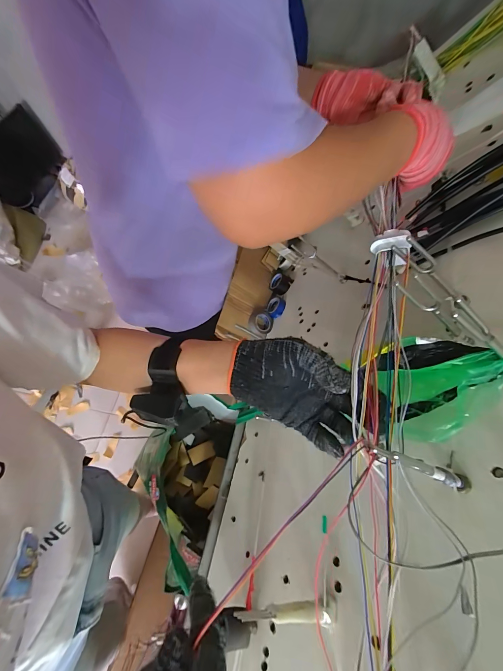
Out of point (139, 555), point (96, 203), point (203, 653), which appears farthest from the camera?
point (139, 555)

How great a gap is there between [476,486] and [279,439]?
30.9 centimetres

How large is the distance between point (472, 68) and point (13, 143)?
2420mm

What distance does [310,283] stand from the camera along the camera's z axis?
27.54 inches

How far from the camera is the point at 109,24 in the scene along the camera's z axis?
21.4 centimetres

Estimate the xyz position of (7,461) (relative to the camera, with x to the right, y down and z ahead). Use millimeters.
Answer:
(-177, 92, 210)

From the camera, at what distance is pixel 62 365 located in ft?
1.029

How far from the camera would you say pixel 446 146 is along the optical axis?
1.221 ft

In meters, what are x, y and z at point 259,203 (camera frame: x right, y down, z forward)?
(0.007, -0.106, 0.233)

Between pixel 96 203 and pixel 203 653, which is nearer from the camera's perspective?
pixel 203 653

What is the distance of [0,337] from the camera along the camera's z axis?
0.794 ft

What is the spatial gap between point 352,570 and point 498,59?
35.77 inches

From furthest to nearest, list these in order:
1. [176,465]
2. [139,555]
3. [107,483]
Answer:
[139,555]
[176,465]
[107,483]

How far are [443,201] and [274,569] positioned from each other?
625mm

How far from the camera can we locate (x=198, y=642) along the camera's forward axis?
171 millimetres

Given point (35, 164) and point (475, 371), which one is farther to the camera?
point (35, 164)

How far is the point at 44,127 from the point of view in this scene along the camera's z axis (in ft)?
5.875

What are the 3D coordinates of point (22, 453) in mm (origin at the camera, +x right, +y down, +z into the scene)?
(-179, 93, 226)

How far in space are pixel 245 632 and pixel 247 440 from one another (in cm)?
27.8

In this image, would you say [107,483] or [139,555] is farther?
[139,555]

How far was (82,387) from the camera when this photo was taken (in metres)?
1.368

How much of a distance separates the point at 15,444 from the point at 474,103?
0.779 metres

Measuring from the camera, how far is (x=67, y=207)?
1.782m
